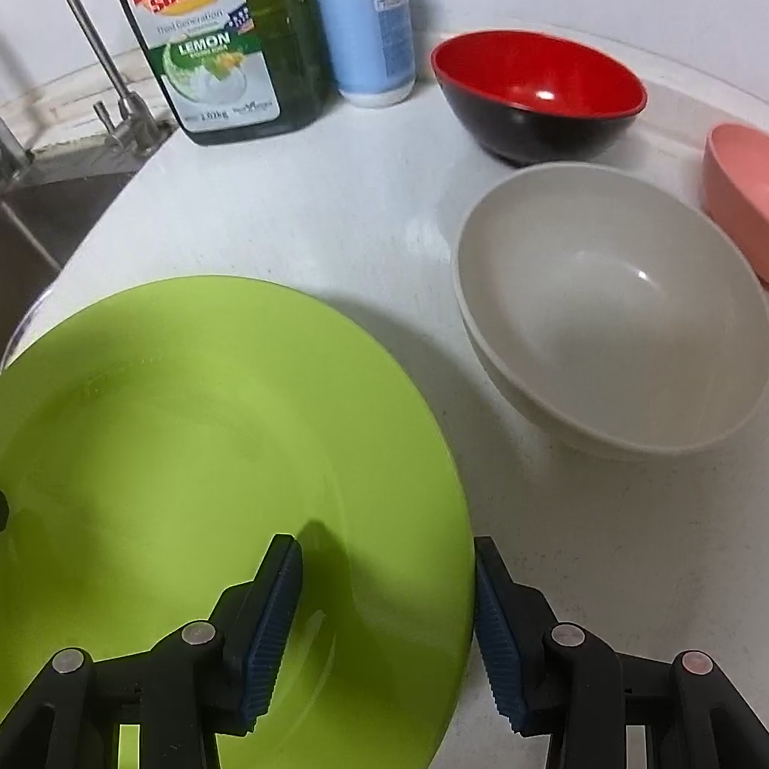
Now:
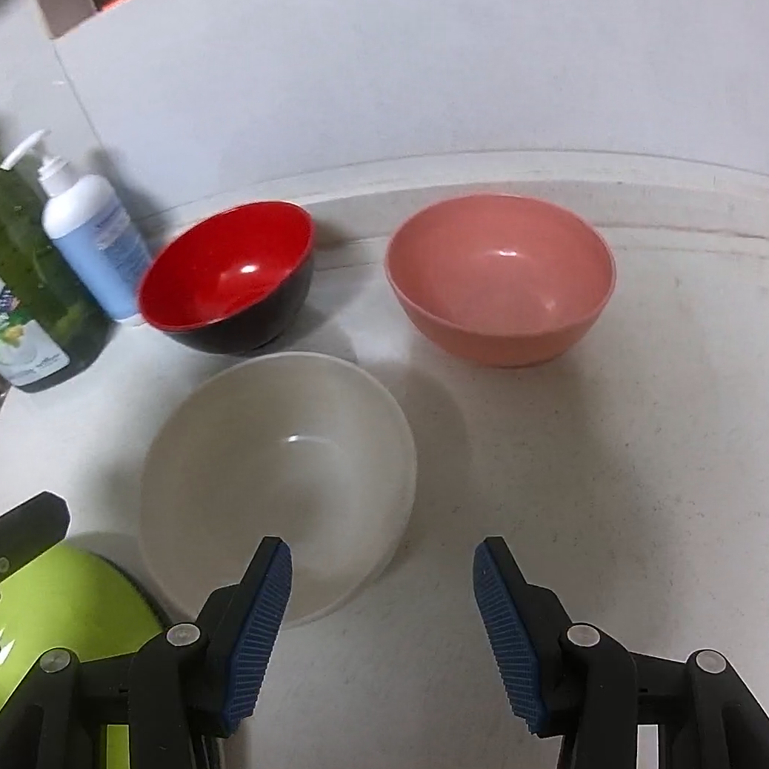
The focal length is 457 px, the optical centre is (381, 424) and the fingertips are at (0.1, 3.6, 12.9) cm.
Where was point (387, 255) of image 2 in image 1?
[711, 140]
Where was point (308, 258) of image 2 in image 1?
[633, 113]
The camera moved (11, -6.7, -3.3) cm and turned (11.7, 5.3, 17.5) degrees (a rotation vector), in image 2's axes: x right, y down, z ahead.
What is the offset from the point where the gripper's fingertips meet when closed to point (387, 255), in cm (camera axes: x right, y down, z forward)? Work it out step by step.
In image 1: (711, 140)
Lens distortion: too large to triangulate
Depth by eye ≈ 24.0 cm
Right of the camera ≈ 0.4 cm
Down from the camera ≈ -9.4 cm
Offset = (right, down, depth) − fingertips = (0.4, -9.4, 24.0) − (0.1, 3.6, 12.9) = (0.3, -13.0, 11.1) cm
If I closed now, would that point be between the fingertips? no
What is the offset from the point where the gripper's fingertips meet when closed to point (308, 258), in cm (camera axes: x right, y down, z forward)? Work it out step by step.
In image 1: (633, 113)
Lens distortion: too large to triangulate
Depth by eye ≈ 24.2 cm
Right of the camera ≈ -4.1 cm
Down from the camera ≈ -9.4 cm
Offset = (right, down, depth) − fingertips = (-4.1, -9.4, 24.2) − (0.1, 3.6, 12.9) = (-4.2, -13.0, 11.3) cm
If I closed now, would that point be between the fingertips? no
